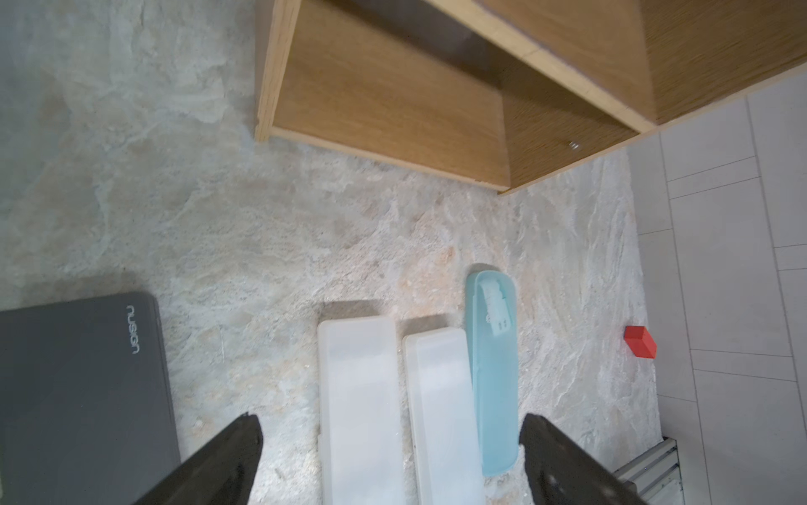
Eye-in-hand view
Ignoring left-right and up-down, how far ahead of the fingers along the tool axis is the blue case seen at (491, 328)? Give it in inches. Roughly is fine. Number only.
8
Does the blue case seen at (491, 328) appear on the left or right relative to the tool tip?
right
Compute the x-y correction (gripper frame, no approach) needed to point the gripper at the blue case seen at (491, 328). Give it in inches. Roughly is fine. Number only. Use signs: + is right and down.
5, 5
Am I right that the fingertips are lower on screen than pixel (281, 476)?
no
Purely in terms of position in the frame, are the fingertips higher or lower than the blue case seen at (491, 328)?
lower
